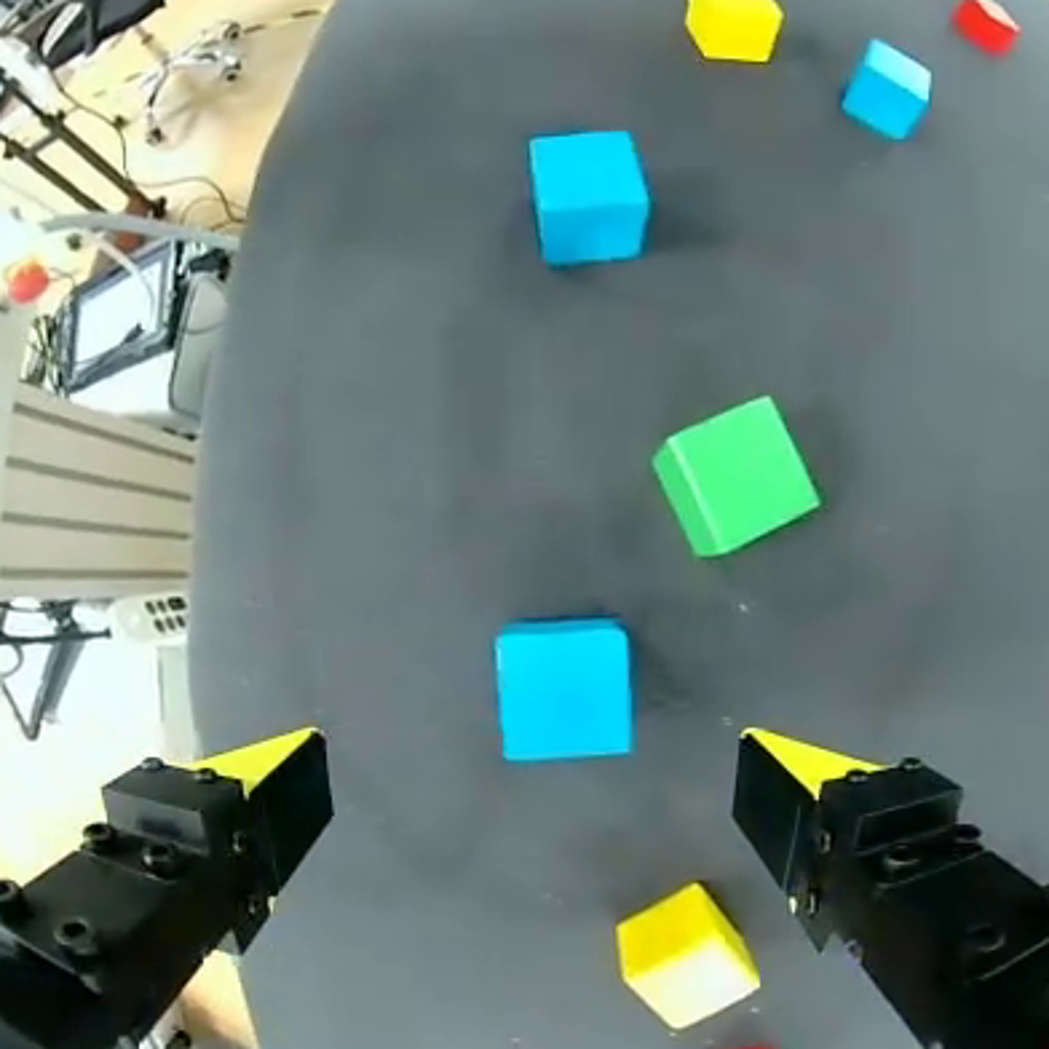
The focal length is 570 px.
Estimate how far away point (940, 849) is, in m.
0.06
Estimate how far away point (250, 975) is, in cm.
15.4
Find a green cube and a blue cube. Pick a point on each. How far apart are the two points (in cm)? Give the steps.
Green cube: at (734, 477), depth ≈ 12.6 cm
Blue cube: at (584, 177), depth ≈ 13.2 cm
Gap across the image ≈ 9.1 cm
Depth gap = 13.2 − 12.6 = 0.6 cm
Total distance = √(gap across the image² + depth gap²) = √(9.1² + 0.6²) = 9.1 cm
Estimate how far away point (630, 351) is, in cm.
15.8
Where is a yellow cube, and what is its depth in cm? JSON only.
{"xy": [686, 962], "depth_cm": 11.8}
